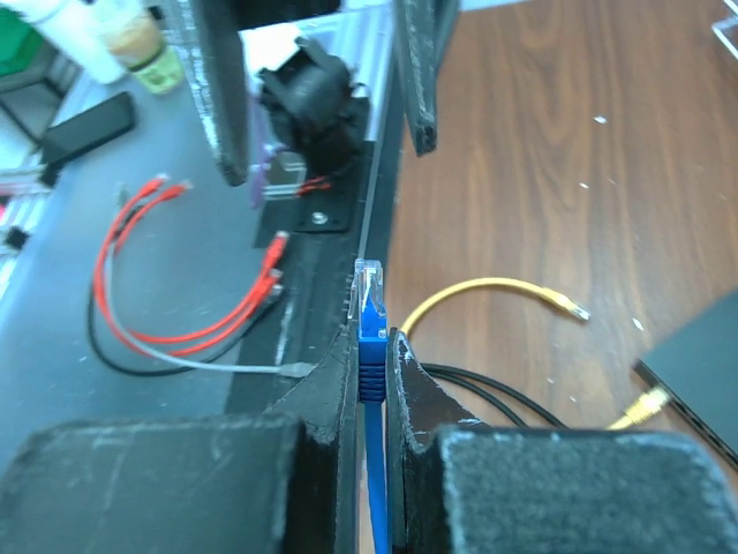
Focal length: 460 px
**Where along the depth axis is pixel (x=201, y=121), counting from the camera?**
0.648 meters

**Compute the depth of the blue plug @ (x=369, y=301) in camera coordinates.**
0.131 meters

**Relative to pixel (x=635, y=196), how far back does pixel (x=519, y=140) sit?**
0.066 meters

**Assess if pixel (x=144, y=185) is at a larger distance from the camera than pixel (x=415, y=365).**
yes

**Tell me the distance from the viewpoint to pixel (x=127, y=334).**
0.503 meters

